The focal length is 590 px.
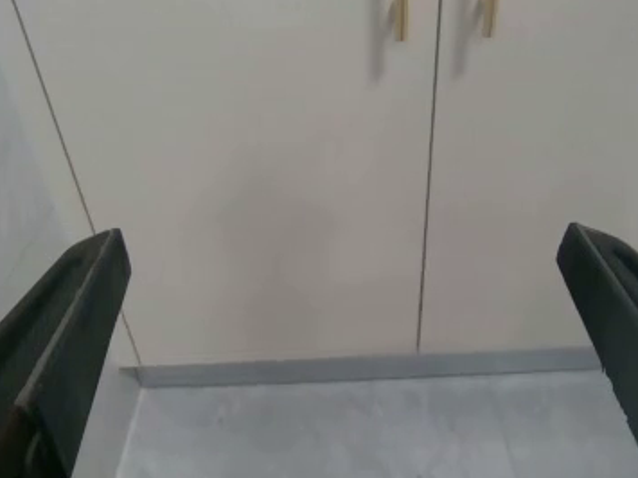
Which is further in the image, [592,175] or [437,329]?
[437,329]

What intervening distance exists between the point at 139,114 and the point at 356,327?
39.6cm

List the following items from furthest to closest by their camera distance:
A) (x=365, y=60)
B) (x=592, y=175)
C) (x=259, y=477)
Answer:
(x=259, y=477), (x=592, y=175), (x=365, y=60)

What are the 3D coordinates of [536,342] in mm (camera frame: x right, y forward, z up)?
(309, 841, -148)

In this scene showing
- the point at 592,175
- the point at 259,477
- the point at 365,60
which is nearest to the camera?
the point at 365,60

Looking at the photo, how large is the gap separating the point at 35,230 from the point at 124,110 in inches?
6.27

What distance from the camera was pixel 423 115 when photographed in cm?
63.1

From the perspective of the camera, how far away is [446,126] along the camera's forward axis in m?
0.640

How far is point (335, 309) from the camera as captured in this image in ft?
2.570

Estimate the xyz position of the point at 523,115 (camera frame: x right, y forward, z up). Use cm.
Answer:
(21.7, 63.8, 13.0)

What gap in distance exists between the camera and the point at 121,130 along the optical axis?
620 millimetres

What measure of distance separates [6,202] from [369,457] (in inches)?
22.60

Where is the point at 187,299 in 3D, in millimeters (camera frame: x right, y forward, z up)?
(-172, 756, -79)

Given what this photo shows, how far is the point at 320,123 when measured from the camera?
629 mm

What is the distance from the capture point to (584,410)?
874mm

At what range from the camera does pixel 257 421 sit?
2.879 ft

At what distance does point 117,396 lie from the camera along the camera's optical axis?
0.825 m

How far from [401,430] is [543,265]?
1.032 feet

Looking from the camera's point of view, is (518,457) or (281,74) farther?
(518,457)

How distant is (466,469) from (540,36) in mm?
561

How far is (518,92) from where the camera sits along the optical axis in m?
0.623

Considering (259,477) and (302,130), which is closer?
(302,130)

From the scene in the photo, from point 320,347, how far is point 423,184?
0.282 meters
